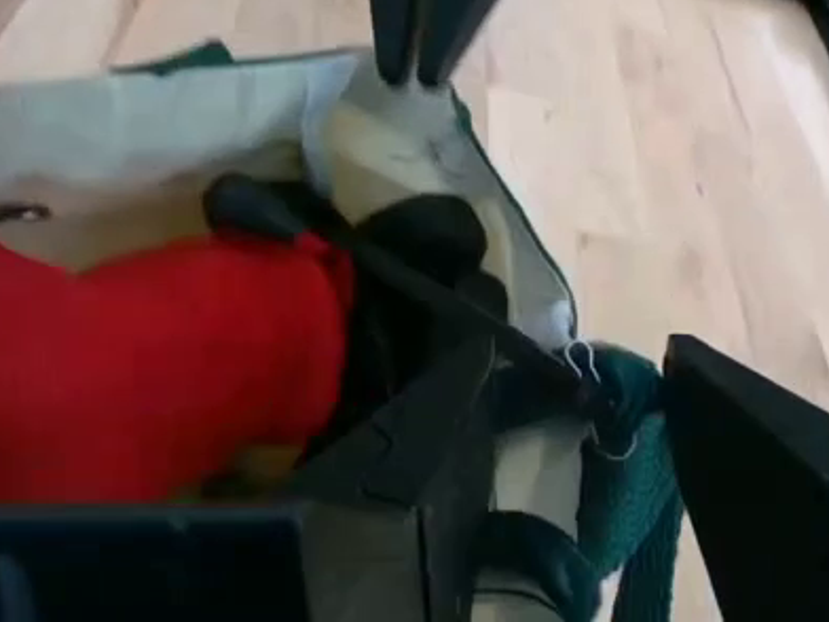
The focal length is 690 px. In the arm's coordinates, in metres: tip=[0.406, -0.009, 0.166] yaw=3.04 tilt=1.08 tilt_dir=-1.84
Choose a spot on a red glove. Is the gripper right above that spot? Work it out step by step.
Red glove: pixel (62, 379)
Going straight down, the gripper lands at: (521, 431)
Offset right in the image: about -0.083 m
Offset up in the image: about 0.005 m
Image right, in the arm's axes = (cos(yaw), sin(yaw)) = (cos(3.04), sin(3.04)) = (-0.995, 0.101)
Image up, in the arm's axes = (-sin(yaw), cos(yaw)) = (-0.101, -0.995)
Move = offset right * image right + offset up * image up = -0.083 * (-0.995, 0.101) + 0.005 * (-0.101, -0.995) = (0.082, -0.013) m
New position = tip + move = (0.406, -0.009) + (0.082, -0.013) = (0.488, -0.022) m
Distance to move = sqrt(0.082^2 + (-0.013)^2) = 0.083 m
Lined up (within 0.02 m)? 0.083 >= 0.02, so no
